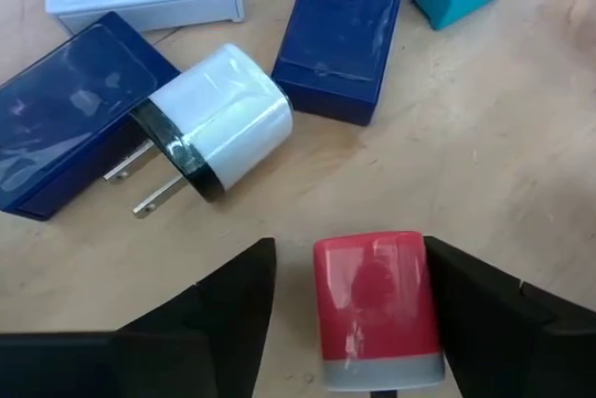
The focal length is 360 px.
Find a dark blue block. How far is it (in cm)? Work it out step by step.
Pixel: (330, 62)
Edges: (283, 40), (385, 64)
Apparent size = sqrt((385 - 283)^2 + (64 - 40)^2) = 105 px
True size: about 3.3 cm
Depth = focal length * true size / apparent size = 360 * 3.3 / 105 = 11.3 cm
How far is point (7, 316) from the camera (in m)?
0.10
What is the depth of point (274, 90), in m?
0.10
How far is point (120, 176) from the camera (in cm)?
11.6
